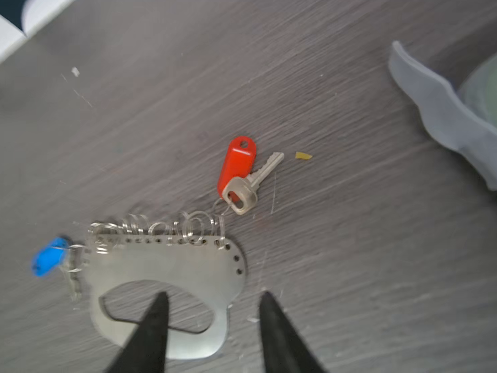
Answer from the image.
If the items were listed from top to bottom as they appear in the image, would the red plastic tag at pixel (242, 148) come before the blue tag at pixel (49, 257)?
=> yes
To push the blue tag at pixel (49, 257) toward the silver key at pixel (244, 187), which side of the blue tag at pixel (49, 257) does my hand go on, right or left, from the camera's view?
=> left
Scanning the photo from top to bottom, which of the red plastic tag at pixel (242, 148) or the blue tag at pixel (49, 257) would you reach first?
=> the red plastic tag
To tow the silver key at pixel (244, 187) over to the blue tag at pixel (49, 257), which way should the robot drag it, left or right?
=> left
